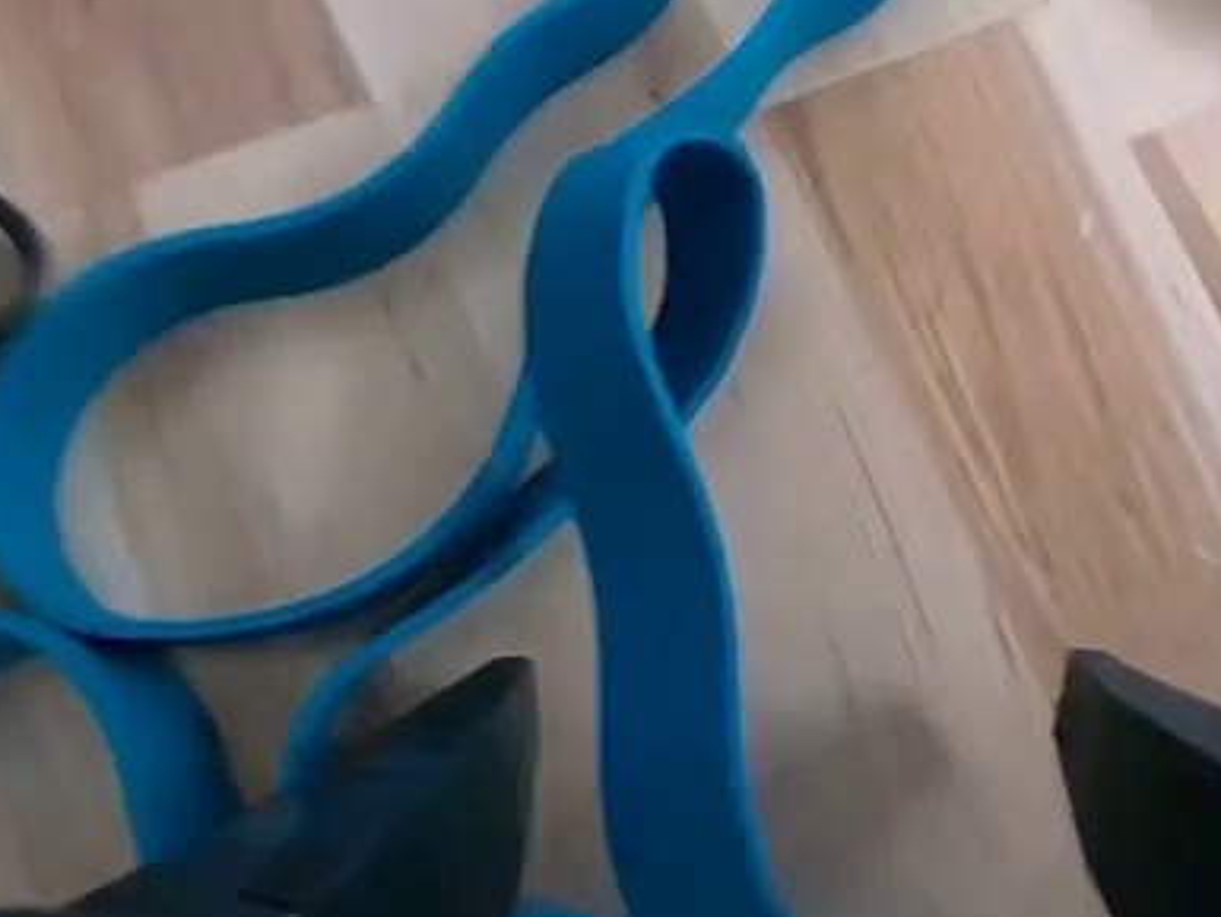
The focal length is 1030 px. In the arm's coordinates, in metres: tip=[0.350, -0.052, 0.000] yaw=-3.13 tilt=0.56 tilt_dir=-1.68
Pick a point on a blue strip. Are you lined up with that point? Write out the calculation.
Blue strip: pixel (620, 376)
Going straight down, the gripper lands at: (800, 697)
Error right in the picture ~ -0.021 m
Error up in the picture ~ 0.027 m
Picture right, in the arm's axes = (cos(yaw), sin(yaw)) = (cos(-3.13), sin(-3.13)) = (-1.000, -0.012)
Picture up, in the arm's axes = (-sin(yaw), cos(yaw)) = (0.012, -1.000)
Move = error right * picture right + error up * picture up = -0.021 * (-1.000, -0.012) + 0.027 * (0.012, -1.000) = (0.021, -0.027) m
Target = tip + move = (0.350, -0.052) + (0.021, -0.027) = (0.371, -0.079) m
Distance to move = sqrt(0.021**2 + (-0.027)**2) = 0.034 m
Lined up (within 0.02 m)? 0.034 >= 0.02, so no
